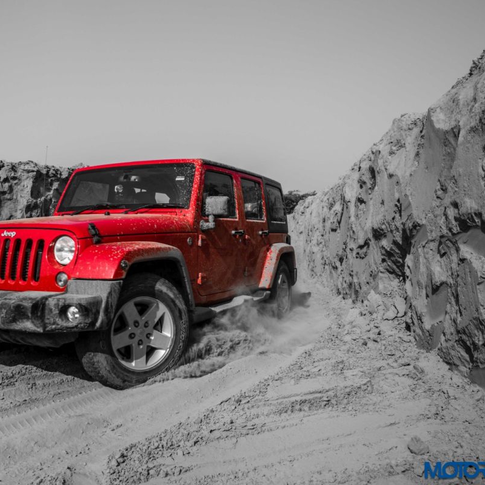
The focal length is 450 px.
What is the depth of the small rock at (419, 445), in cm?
223.0
